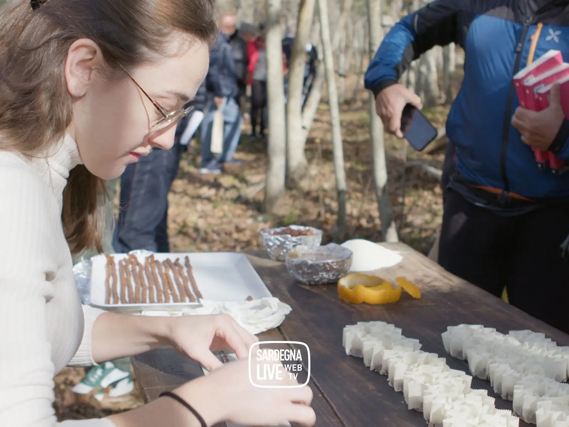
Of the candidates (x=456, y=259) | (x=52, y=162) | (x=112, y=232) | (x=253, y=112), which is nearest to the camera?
(x=52, y=162)

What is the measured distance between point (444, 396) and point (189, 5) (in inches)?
40.0

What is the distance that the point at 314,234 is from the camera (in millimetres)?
2874

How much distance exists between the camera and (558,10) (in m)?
2.79

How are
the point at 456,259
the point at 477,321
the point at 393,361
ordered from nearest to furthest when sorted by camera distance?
the point at 393,361, the point at 477,321, the point at 456,259

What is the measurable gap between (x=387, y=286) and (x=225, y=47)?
8.47 metres

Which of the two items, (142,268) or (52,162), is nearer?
(52,162)

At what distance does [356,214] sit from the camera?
8.20 meters

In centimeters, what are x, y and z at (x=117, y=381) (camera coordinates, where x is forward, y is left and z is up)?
(376, 88, -89)

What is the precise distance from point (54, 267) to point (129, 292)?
1153 millimetres

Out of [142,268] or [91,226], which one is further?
[142,268]

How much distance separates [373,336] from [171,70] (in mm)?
905

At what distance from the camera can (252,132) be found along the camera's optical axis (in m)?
14.5

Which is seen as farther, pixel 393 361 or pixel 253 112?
pixel 253 112

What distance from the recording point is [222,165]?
37.0 feet

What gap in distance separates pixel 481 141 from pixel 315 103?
25.7 ft

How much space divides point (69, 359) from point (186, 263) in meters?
1.15

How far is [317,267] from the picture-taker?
2499mm

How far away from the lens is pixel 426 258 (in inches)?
116

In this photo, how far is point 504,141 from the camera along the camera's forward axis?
2.89m

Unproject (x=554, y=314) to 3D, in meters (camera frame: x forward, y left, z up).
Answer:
(2.85, -1.08, -0.40)

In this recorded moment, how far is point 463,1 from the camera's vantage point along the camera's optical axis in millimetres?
3062

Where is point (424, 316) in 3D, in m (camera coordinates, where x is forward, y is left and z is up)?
(2.25, -0.44, -0.32)
